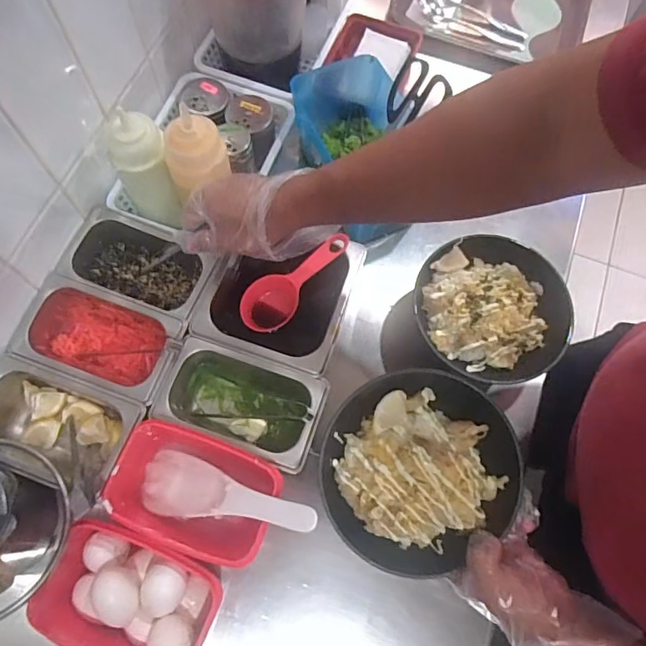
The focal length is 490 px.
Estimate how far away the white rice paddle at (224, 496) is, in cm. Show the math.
Edges: (141, 488), (316, 512)
True span ≈ 17.6 cm
Span in the image = √((316 - 141)² + (512 - 488)²) = 177 px
Distance = focal length × true span / span in the image = 490 × 17.6 / 177 = 48.7 cm
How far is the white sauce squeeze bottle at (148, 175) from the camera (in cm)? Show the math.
Edges: (127, 111), (156, 223)
True span ≈ 13.4 cm
Span in the image = √((156 - 127)² + (223 - 111)²) = 116 px
Distance = focal length × true span / span in the image = 490 × 13.4 / 116 = 56.6 cm
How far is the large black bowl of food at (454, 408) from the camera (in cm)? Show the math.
Edges: (420, 369), (420, 578)
True span ≈ 19.8 cm
Span in the image = 578 - 369 = 209 px
Distance = focal length × true span / span in the image = 490 × 19.8 / 209 = 46.4 cm
